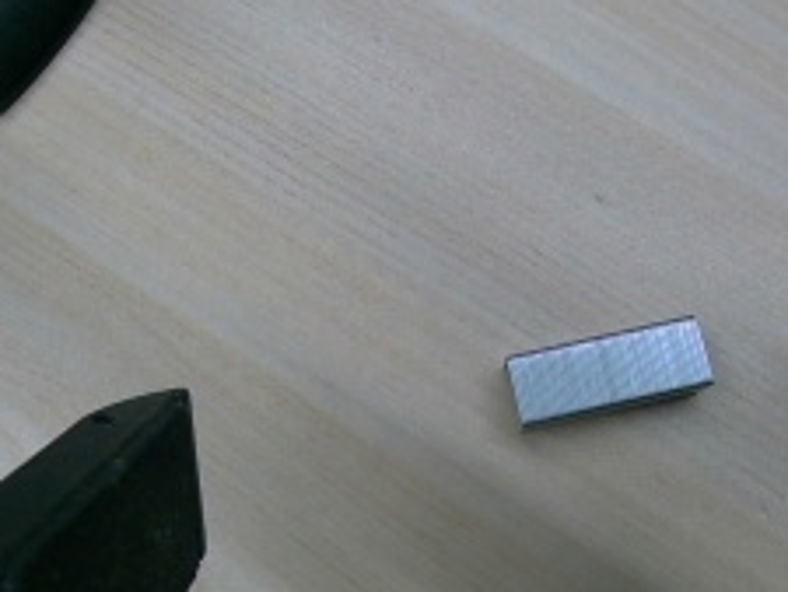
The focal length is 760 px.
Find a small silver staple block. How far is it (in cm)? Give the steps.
Location: (632, 369)
Edge pixels: (515, 393), (707, 352)
Apparent span = √((707 − 515)² + (393 − 352)²) = 196 px
True span ≈ 3.4 cm
Depth = focal length × true span / apparent span = 760 × 3.4 / 196 = 13.2 cm
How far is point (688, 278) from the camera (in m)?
0.143
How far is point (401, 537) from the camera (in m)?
0.136
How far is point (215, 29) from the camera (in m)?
0.154
